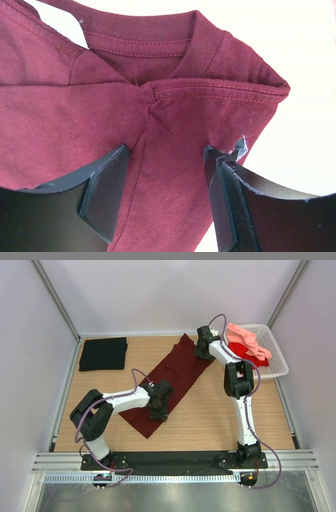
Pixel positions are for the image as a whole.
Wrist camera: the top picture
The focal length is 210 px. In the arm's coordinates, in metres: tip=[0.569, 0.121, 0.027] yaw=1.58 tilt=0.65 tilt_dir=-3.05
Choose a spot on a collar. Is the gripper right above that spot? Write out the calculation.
Collar: pixel (147, 47)
Spot straight below the gripper: (164, 150)
Offset right in the picture ≈ -0.011 m
Offset up in the picture ≈ 0.070 m
Picture right, in the arm's axes = (cos(yaw), sin(yaw)) = (cos(1.58), sin(1.58)) = (-0.009, 1.000)
Picture up, in the arm's axes = (-sin(yaw), cos(yaw)) = (-1.000, -0.009)
Move = offset right × picture right + offset up × picture up = -0.011 × (-0.009, 1.000) + 0.070 × (-1.000, -0.009) = (-0.070, -0.012) m
New position = tip + move = (0.569, 0.121) + (-0.070, -0.012) = (0.499, 0.109) m
Distance to move = √((-0.070)² + (-0.012)²) = 0.071 m
Lined up (within 0.02 m)? 0.071 ≥ 0.02, so no
